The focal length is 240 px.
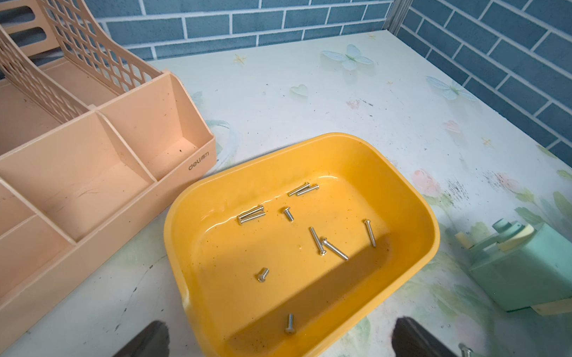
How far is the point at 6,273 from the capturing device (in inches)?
6.98

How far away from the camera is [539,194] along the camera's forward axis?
0.40 metres

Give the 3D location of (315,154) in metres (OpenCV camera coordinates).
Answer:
(0.036, -0.027, 0.298)

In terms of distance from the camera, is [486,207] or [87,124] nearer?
[87,124]

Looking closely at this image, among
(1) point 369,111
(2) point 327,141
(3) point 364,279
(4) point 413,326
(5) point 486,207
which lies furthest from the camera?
(1) point 369,111

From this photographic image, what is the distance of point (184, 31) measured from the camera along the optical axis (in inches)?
17.75

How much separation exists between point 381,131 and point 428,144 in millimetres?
87

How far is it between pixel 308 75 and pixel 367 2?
318mm

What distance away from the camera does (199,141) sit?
0.30 m

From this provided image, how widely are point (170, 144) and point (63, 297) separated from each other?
0.18m

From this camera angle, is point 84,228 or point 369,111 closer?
point 84,228

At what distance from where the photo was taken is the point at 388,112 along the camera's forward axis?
1.492 ft

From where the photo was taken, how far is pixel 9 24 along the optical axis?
316 mm

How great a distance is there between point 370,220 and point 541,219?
11.35 inches

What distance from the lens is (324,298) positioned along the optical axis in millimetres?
239

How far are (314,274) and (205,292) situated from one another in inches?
4.39

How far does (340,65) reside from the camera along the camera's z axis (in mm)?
524

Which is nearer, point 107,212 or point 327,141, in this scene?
point 107,212

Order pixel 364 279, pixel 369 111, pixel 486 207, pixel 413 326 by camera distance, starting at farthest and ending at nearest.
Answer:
1. pixel 369 111
2. pixel 486 207
3. pixel 364 279
4. pixel 413 326

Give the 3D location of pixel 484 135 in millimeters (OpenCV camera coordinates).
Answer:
(384, -77, 468)

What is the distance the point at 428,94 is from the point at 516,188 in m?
0.23

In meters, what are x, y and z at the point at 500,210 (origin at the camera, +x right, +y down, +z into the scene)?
(0.322, 0.045, 0.360)

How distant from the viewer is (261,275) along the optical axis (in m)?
0.24
